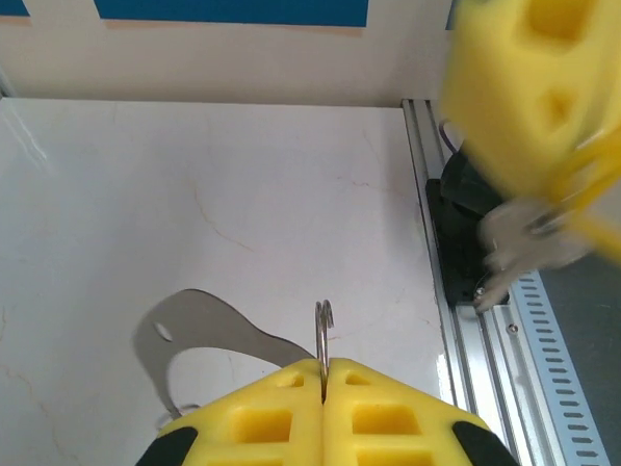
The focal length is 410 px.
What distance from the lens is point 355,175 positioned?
0.598 metres

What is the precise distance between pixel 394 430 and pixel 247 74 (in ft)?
2.326

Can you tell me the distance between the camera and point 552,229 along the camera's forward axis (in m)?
0.070

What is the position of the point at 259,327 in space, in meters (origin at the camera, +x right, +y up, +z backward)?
(-0.055, -0.102, -0.447)

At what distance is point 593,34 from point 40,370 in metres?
0.506

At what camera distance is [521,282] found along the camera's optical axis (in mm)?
481

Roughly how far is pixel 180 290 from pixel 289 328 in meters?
0.136

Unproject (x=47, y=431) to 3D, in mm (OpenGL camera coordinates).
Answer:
(-244, -183, -382)

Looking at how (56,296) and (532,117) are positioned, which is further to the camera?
(56,296)

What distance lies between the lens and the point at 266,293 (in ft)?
1.553

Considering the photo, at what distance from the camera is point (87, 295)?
0.473m

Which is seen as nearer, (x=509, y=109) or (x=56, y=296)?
(x=509, y=109)

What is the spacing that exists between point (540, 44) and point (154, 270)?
0.489m

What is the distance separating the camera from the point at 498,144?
0.242 ft

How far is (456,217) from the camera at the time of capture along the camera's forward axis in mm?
466

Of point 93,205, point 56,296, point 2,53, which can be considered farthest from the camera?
point 2,53

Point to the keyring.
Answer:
[324, 329]

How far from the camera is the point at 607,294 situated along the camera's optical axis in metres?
0.472
